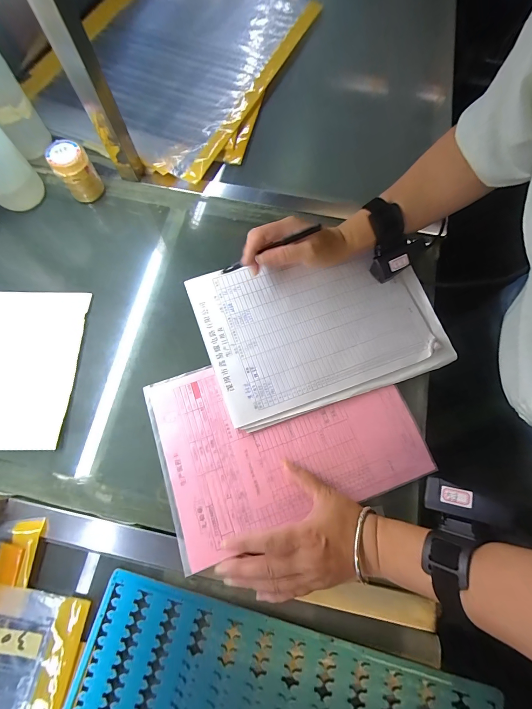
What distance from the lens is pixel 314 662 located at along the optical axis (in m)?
0.31

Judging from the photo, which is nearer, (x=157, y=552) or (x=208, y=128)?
(x=157, y=552)

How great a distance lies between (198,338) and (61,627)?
33.3cm

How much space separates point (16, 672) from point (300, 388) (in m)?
0.40

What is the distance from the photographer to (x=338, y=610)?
1.056 feet

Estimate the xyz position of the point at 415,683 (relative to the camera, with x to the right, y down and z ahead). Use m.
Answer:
(0.146, 0.323, 0.301)

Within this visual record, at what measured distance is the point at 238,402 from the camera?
37.7 cm

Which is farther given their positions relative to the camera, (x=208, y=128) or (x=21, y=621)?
(x=208, y=128)

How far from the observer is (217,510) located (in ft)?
1.14

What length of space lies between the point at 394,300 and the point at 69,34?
480 mm

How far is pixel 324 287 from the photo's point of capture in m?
0.43

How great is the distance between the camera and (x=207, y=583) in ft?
1.07

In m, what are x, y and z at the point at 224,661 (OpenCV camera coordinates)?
(-0.041, 0.307, 0.307)

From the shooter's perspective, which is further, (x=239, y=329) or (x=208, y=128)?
(x=208, y=128)

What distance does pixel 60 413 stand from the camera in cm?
37.6

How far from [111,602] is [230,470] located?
0.571ft

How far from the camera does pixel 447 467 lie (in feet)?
1.98

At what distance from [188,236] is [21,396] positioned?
311 mm

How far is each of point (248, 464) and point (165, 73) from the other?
0.70 metres

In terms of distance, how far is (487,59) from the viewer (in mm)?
1074

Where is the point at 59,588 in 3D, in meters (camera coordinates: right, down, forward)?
(-0.216, 0.244, 0.320)
